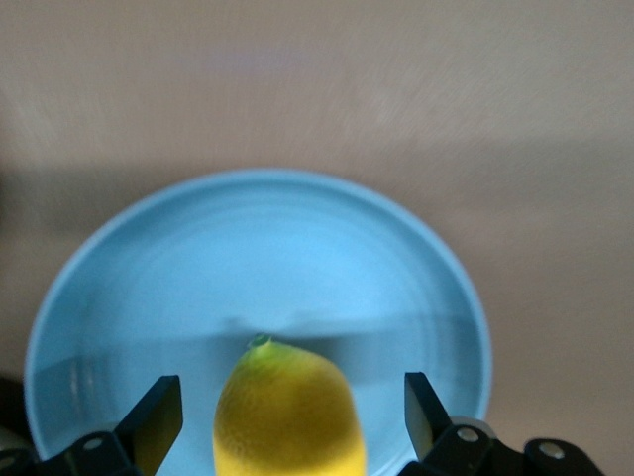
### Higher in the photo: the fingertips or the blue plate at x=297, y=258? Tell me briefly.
The blue plate at x=297, y=258 is higher in the photo.

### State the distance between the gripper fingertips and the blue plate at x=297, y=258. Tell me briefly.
The Euclidean distance from the gripper fingertips to the blue plate at x=297, y=258 is 53 mm.

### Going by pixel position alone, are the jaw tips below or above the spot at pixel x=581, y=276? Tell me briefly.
In the shot, the jaw tips are below the spot at pixel x=581, y=276.

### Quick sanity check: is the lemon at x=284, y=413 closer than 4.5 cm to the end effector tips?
yep

